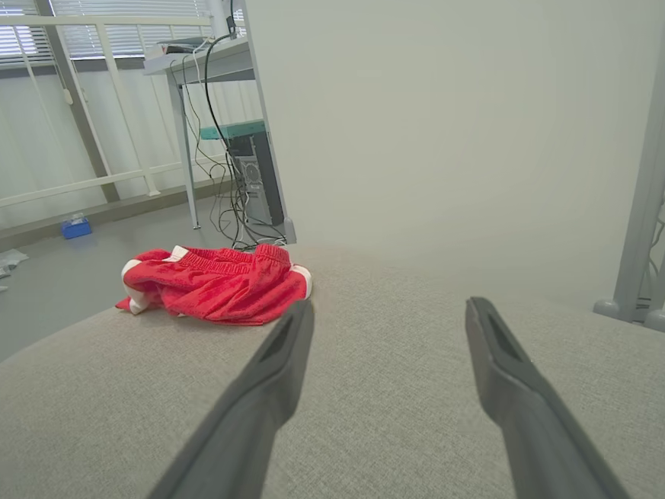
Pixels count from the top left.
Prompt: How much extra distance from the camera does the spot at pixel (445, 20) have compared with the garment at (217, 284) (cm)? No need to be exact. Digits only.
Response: 19

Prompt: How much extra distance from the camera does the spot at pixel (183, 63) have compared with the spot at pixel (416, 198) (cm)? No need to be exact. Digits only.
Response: 50

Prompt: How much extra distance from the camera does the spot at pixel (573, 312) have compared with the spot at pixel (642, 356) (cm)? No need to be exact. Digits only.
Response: 8

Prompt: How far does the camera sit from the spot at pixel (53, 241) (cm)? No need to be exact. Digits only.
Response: 201

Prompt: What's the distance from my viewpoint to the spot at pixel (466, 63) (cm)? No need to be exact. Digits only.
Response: 62

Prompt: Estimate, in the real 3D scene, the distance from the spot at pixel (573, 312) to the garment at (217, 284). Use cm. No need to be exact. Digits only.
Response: 38

